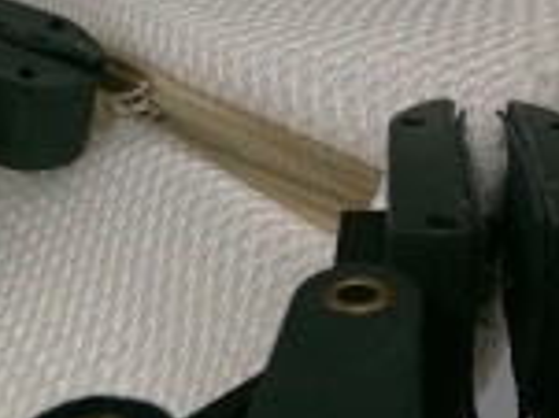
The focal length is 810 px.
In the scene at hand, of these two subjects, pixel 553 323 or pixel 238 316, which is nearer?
pixel 553 323

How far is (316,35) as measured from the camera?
14.7 centimetres

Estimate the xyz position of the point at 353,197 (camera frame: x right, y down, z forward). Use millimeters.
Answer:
(12, -2, 127)

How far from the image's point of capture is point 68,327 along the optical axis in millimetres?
143

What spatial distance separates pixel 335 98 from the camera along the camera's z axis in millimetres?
128

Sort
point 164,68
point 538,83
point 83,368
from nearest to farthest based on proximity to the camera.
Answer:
point 538,83, point 83,368, point 164,68

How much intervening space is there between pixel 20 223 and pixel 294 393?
11.8 centimetres

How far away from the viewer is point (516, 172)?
0.091m

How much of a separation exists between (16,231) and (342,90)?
0.245ft

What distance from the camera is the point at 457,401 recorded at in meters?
0.079

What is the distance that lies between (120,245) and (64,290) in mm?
12

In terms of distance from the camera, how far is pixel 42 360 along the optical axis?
0.142 meters

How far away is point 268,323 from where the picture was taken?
12.1cm

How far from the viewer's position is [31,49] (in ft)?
0.502

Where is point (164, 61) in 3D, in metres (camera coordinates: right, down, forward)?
(-0.022, -0.029, 0.161)

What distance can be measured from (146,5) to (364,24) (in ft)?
0.166

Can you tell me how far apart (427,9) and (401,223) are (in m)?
0.088

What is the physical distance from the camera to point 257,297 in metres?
0.125

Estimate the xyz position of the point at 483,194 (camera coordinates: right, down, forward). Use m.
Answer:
(0.025, -0.002, 0.098)

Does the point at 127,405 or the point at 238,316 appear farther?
the point at 238,316

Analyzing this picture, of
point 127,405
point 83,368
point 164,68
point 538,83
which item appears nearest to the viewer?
point 127,405

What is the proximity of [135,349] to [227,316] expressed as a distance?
0.017 meters
